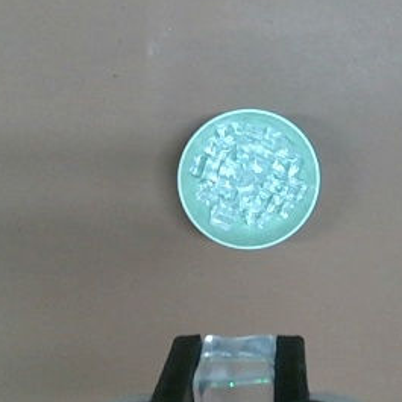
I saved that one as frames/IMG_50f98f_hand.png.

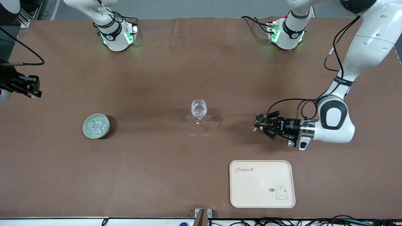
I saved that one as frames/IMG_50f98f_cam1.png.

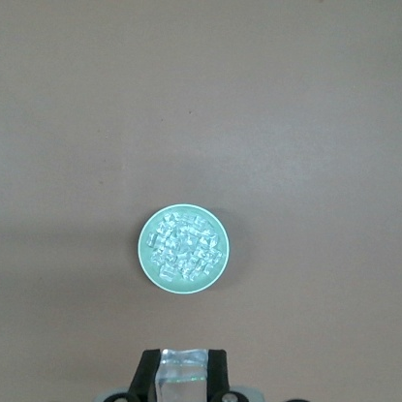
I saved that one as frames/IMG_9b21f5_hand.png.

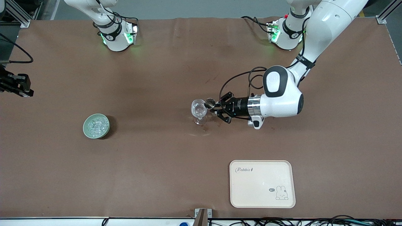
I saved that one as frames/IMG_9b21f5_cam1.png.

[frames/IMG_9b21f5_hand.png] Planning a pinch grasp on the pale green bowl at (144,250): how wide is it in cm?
13.8 centimetres.
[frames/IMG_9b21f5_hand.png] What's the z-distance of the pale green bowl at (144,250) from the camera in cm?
57.0 centimetres.
